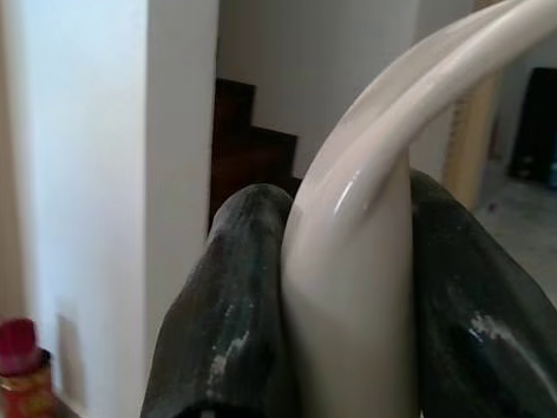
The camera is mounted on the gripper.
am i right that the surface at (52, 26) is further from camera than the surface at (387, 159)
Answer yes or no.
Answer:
Yes.
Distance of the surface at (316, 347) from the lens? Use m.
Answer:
0.066 meters.
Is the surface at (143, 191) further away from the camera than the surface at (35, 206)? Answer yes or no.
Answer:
No.
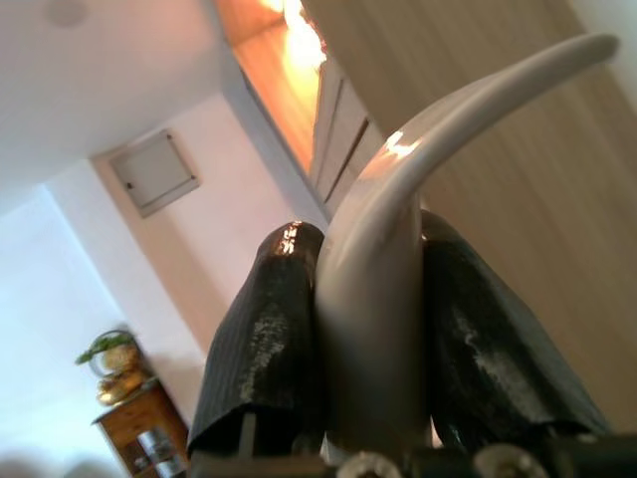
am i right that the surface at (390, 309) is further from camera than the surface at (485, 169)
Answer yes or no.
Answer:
No.
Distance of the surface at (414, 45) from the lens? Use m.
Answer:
0.809 meters.
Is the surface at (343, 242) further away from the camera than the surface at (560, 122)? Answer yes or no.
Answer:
No.
